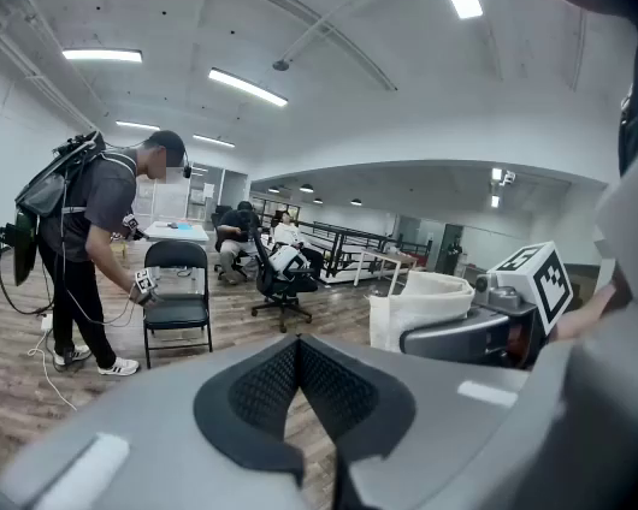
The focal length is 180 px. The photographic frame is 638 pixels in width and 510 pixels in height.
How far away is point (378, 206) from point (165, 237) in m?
5.964

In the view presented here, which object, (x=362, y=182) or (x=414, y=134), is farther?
(x=362, y=182)

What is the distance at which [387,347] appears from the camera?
0.167 m

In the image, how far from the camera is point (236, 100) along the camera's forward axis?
129.65 inches

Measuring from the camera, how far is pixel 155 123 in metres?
3.124

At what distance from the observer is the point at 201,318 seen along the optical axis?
959 mm

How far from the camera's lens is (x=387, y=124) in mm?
2413

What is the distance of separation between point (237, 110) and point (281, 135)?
1442 millimetres

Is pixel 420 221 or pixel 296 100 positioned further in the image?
pixel 420 221

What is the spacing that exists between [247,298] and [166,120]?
563.4cm

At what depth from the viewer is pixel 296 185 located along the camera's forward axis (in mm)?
6060

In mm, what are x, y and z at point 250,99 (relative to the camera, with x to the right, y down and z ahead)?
(-1504, -3682, 3253)

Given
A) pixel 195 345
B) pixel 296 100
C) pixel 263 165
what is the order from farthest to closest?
1. pixel 263 165
2. pixel 296 100
3. pixel 195 345

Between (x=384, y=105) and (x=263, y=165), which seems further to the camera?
(x=263, y=165)

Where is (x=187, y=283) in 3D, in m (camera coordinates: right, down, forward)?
(-1.772, 0.404, 2.082)

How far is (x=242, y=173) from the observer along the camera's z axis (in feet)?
18.578

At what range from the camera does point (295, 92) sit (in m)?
2.933

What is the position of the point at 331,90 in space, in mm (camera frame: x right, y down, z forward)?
(328, -3131, 2757)

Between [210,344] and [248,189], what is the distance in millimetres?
5943

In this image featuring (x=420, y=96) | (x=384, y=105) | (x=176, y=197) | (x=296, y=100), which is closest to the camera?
(x=420, y=96)

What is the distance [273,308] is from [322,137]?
138.30 inches

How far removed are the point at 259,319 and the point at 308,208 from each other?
5.107 metres

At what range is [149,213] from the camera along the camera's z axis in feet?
13.458
